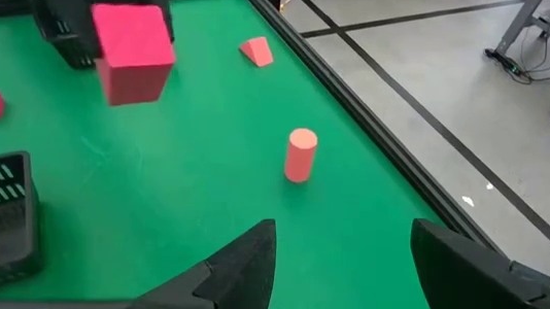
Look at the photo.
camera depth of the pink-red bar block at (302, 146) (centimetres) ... 34.1
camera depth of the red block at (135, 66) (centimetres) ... 15.5
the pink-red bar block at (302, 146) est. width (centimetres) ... 2.9
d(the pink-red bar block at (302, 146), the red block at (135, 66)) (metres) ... 0.201
